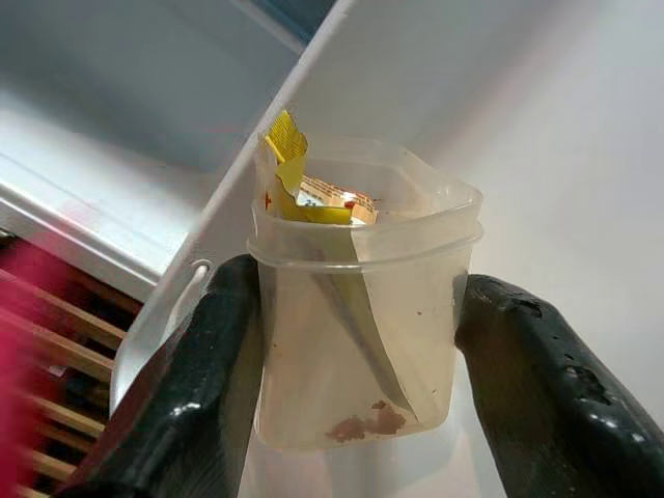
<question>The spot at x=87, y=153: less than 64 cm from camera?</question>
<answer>yes</answer>
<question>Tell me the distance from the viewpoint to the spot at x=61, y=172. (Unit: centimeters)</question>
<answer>33 cm</answer>
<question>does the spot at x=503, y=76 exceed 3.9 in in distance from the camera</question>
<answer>yes</answer>
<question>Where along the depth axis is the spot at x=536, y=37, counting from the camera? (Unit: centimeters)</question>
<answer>13 cm</answer>
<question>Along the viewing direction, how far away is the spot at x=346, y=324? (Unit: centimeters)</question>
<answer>9 cm</answer>
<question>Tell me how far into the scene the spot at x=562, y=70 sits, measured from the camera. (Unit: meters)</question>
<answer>0.13 m</answer>
